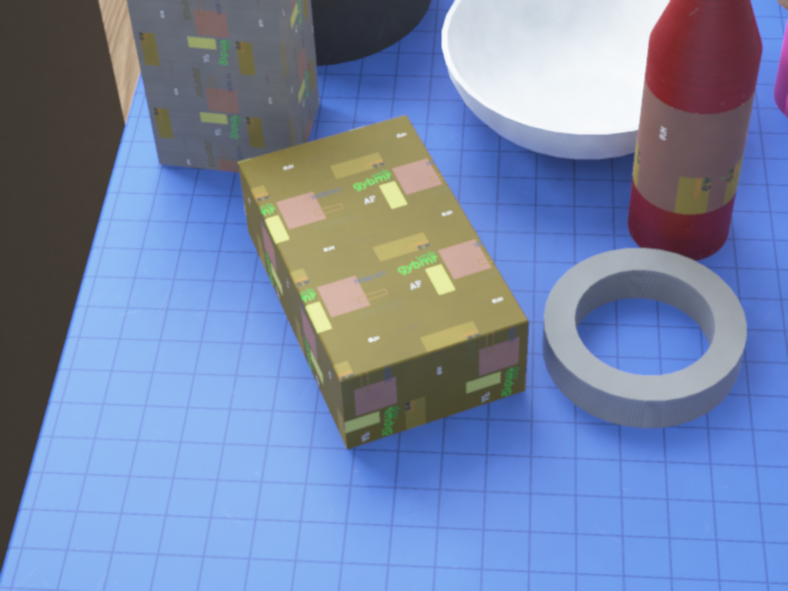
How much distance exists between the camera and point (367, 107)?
1.01 metres

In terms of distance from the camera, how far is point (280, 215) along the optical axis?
0.86 metres

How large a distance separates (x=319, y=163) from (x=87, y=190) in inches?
41.86

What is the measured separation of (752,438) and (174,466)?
30.5cm

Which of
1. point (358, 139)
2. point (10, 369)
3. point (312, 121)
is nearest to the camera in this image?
point (358, 139)

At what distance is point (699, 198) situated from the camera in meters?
0.87

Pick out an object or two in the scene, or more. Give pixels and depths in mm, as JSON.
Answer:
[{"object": "bowl", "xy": [554, 70], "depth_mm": 1019}, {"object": "box", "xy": [383, 281], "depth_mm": 825}]

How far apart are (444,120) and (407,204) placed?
14.9 centimetres

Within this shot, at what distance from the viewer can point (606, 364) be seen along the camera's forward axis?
0.83 m

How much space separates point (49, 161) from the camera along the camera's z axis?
5.703 feet

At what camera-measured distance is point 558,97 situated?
1.00 m

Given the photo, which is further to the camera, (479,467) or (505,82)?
(505,82)

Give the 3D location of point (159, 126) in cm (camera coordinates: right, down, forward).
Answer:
(-14.4, -10.3, 95.2)

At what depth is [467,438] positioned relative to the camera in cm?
82.8

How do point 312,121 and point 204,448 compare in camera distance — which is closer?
point 204,448

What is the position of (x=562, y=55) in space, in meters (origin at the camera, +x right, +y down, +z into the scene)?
(0.111, -0.158, 1.027)

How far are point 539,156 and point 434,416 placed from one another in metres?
0.22

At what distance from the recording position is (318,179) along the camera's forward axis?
878mm
